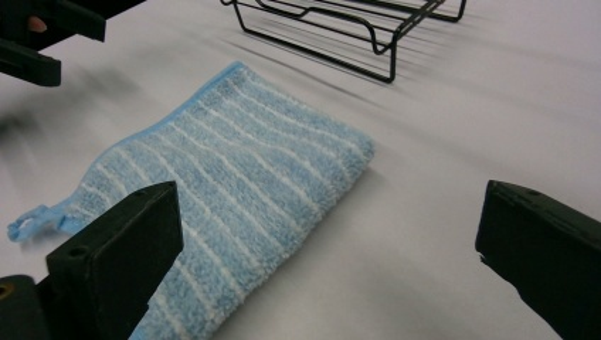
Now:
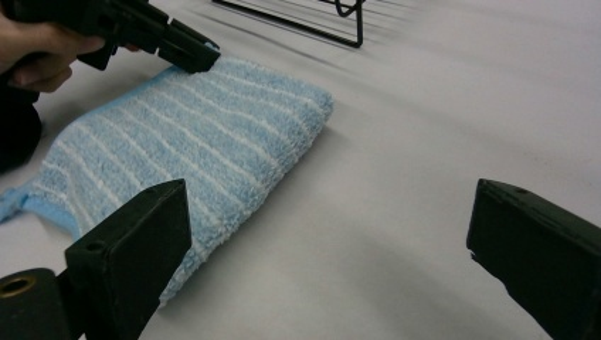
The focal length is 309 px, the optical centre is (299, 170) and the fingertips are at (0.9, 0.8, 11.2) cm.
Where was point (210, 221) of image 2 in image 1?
[250, 263]
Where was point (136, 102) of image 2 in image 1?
[174, 130]
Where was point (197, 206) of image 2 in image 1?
[238, 246]
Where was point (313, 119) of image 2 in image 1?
[356, 166]
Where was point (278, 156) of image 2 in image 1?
[319, 201]
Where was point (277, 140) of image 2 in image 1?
[319, 185]
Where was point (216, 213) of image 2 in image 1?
[256, 255]
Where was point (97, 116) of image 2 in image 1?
[136, 142]
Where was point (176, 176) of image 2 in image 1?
[214, 209]
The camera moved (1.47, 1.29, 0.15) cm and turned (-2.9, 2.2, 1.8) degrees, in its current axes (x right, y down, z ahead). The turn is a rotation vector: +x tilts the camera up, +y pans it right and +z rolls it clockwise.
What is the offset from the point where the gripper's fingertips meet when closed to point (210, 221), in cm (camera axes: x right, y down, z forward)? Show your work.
In image 1: (250, 263)
Lens distortion: small
Corrected for the turn = (250, 263) rotated by (2.9, -2.2, -1.8) degrees = (241, 248)
Parallax in x = 241 - 210 = 31 px
Pixels from centre = 241 - 299 = -58 px
Depth = (focal length * move right - pixels from centre * move ahead) / parallax = (309 * 1.47 - (-58) * 0.15) / 31 = (454.23 - (-8.7)) / 31 = 462.93 / 31 = 14.9 cm
Right of the camera = (x - centre x) * depth / focal length = (210 - 299) * 14.9 / 309 = -4.3 cm
Down from the camera = (y - centre y) * depth / focal length = (221 - 170) * 14.9 / 309 = 2.5 cm
From the fingertips = (right, down, depth) - fingertips = (-4.3, 2.5, 14.9) - (0.9, 0.8, 11.2) = (-5.2, 1.7, 3.7) cm
If I closed now, would that point be between the fingertips? no
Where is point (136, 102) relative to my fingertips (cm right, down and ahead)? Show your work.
In image 1: (174, 130)
Lens distortion: small
Corrected for the turn = (174, 130) rotated by (2.9, -2.2, -1.8) degrees = (157, 117)
Parallax in x = 157 - 136 = 21 px
Pixels from centre = 157 - 299 = -142 px
Depth = (focal length * move right - pixels from centre * move ahead) / parallax = (309 * 1.47 - (-142) * 0.15) / 21 = (454.23 - (-21.3)) / 21 = 475.53 / 21 = 22.6 cm
Right of the camera = (x - centre x) * depth / focal length = (136 - 299) * 22.6 / 309 = -11.9 cm
Down from the camera = (y - centre y) * depth / focal length = (102 - 170) * 22.6 / 309 = -5.0 cm
From the fingertips = (right, down, depth) - fingertips = (-11.9, -5.0, 22.6) - (0.9, 0.8, 11.2) = (-12.8, -5.8, 11.4) cm
If I closed now, would that point be between the fingertips? no
